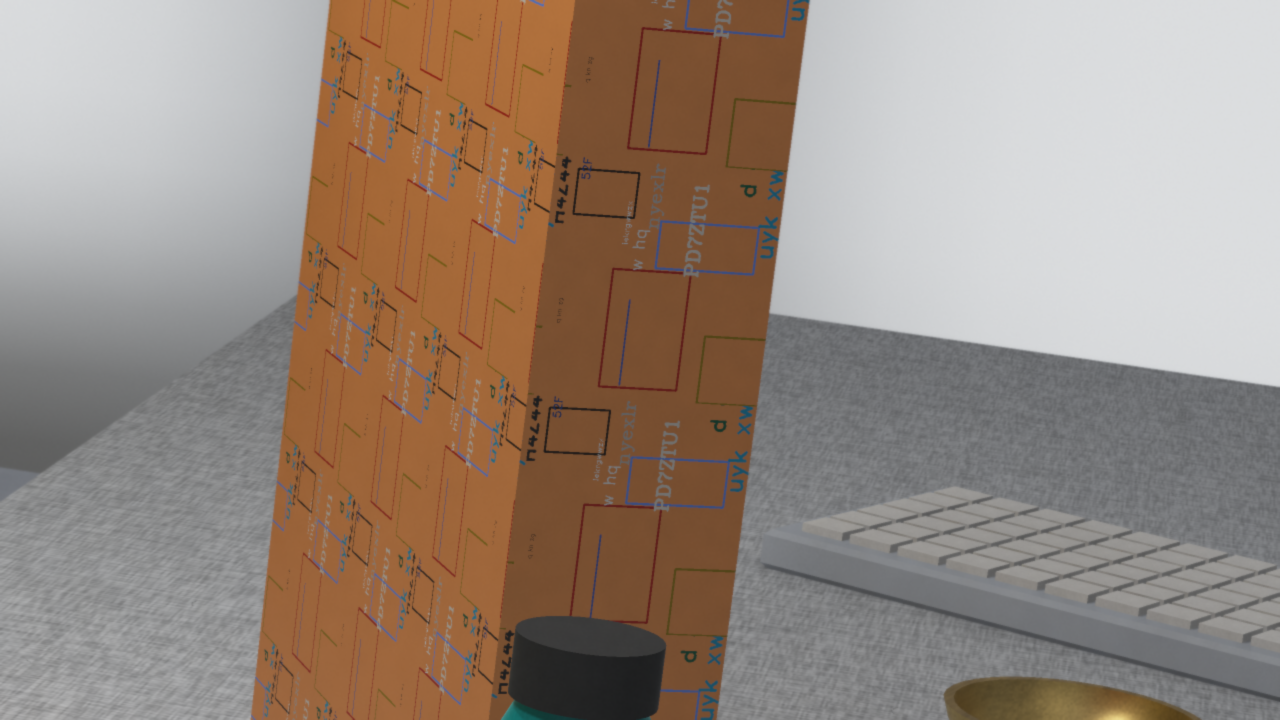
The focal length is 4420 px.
What's farther from the viewpoint: the spot at <201, 662> or the spot at <333, 347>? The spot at <201, 662>
Find the depth of the spot at <510, 93>. Use centimeters. 100.4 cm
distance from camera to the spot at <297, 672>? Use centimeters. 114.4 cm
Distance of the spot at <695, 539> from camera < 70 cm? Write 1 for yes and 0 for no. 0
Find the depth of the spot at <625, 530>. Use centimeters. 99.6 cm
Using depth, how far is the spot at <201, 662> from the spot at <333, 347>? Use centimeters. 21.5 cm
What distance separates the spot at <467, 371> from the camera? Use centimeters. 102.3 cm
